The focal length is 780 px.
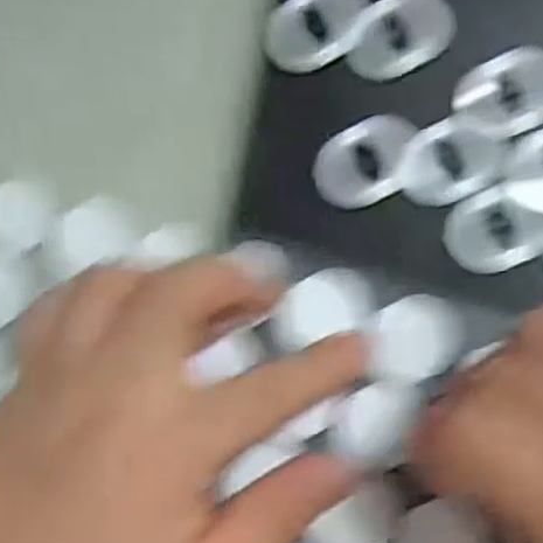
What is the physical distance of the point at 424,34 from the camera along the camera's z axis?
285mm

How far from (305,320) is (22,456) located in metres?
0.105

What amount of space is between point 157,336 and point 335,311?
0.223ft

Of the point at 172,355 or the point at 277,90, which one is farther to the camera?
the point at 277,90

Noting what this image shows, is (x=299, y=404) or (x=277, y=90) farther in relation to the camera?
(x=277, y=90)

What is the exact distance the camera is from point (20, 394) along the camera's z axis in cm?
25.3

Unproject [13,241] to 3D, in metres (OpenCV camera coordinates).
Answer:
(-0.097, -0.011, 0.294)

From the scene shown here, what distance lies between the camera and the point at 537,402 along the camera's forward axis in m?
0.194

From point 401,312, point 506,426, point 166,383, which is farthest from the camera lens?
point 401,312

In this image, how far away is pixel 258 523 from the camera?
250 millimetres

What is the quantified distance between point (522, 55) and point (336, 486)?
0.539 feet

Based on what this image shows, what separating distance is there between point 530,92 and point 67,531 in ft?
0.700

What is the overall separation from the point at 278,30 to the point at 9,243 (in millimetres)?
127

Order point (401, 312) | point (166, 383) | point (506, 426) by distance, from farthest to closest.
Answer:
point (401, 312), point (166, 383), point (506, 426)

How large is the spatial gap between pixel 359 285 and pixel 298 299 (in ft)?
0.073

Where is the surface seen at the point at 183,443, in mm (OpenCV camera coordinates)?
(-27, 52, 235)

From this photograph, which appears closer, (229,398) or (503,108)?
(229,398)

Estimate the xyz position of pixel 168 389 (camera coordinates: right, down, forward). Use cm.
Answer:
(-3.1, 3.6, 23.7)

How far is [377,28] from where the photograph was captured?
28.6 cm

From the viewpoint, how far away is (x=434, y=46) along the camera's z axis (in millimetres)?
286

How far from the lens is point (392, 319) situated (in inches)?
10.61

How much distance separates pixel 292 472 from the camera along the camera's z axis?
0.839 feet

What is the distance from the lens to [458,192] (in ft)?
0.907
